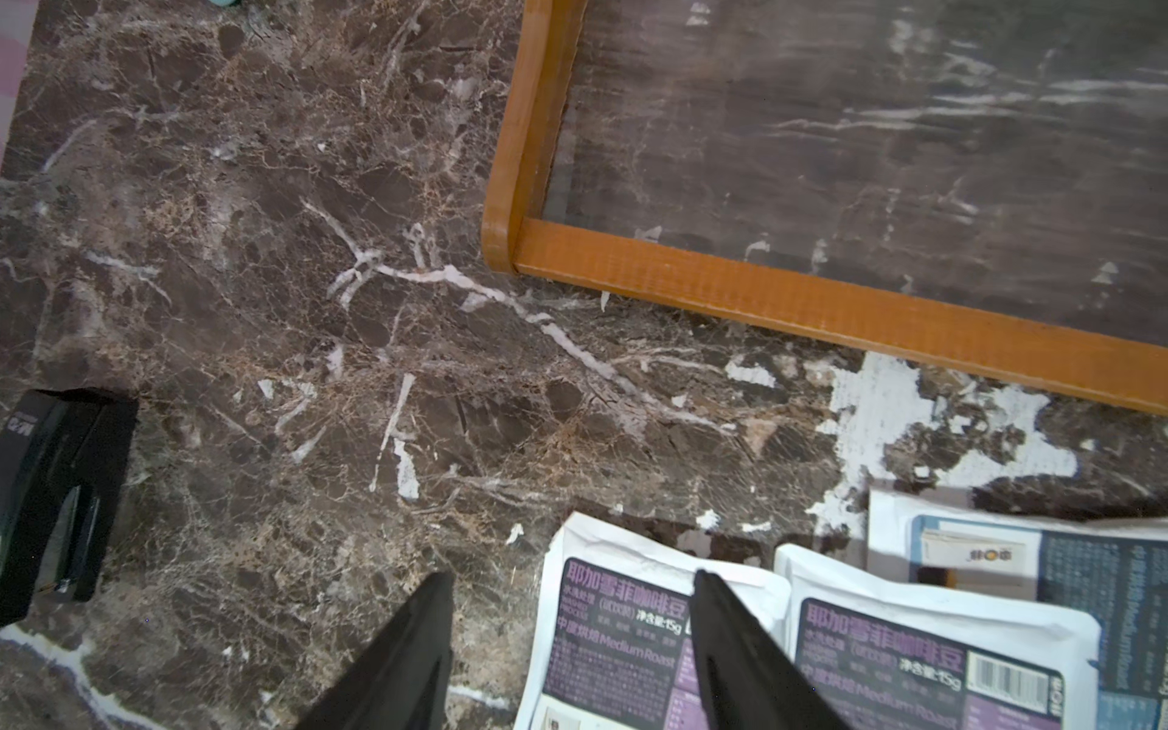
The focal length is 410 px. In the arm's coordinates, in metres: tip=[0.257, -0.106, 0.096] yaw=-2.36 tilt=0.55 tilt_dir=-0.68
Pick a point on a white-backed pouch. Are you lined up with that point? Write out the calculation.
White-backed pouch: pixel (610, 675)
Where the gripper would land: (584, 500)
Gap right in the picture ≈ 0.010 m
Gap up in the picture ≈ -0.065 m
Picture right, in the arm's axes = (cos(yaw), sin(yaw)) = (cos(-2.36), sin(-2.36)) = (-0.710, -0.704)
Picture up, in the arm's axes = (-sin(yaw), cos(yaw)) = (0.704, -0.710)
Move = gap right * picture right + gap up * picture up = 0.010 * (-0.710, -0.704) + (-0.065) * (0.704, -0.710) = (-0.053, 0.039) m
Goal = tip + move = (0.257, -0.106) + (-0.053, 0.039) = (0.204, -0.067) m
Distance to move = sqrt((-0.053)^2 + 0.039^2) = 0.066 m
Lined up (within 0.02 m)? 0.066 >= 0.02, so no
